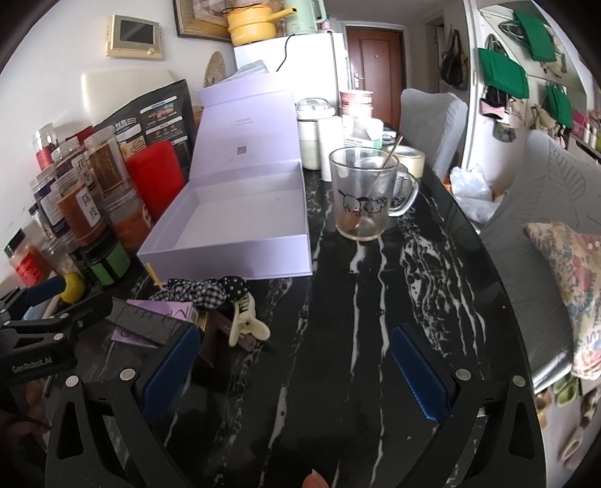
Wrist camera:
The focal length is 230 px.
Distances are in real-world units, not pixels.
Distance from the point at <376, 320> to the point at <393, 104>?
3961 mm
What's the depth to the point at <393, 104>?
2896 mm
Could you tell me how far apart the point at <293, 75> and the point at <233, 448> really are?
1175 mm
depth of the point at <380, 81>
2681 mm
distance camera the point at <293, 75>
804 mm
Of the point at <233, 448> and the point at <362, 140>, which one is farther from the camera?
The point at <362, 140>
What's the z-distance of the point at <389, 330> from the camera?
205 mm
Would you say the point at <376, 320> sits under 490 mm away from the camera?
Yes
